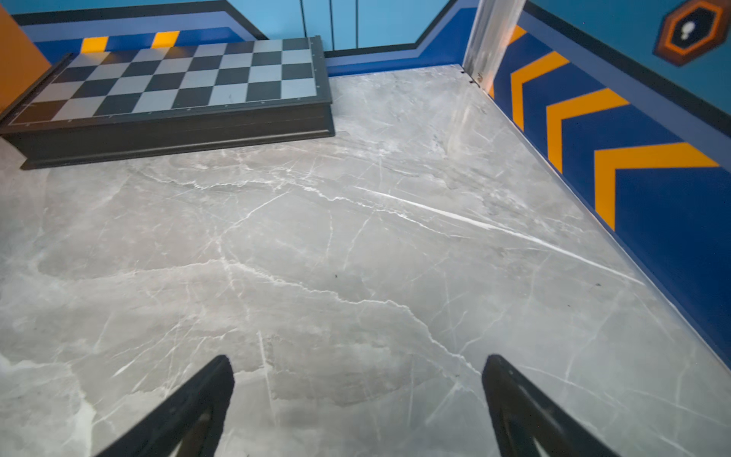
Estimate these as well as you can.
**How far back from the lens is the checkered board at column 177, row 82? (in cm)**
approximately 27.7 cm

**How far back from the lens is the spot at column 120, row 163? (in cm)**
approximately 26.2 cm

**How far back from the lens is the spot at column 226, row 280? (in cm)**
approximately 19.1 cm

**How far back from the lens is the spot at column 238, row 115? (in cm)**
approximately 25.4 cm

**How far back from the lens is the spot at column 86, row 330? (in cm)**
approximately 17.1 cm

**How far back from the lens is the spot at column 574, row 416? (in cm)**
approximately 14.5 cm

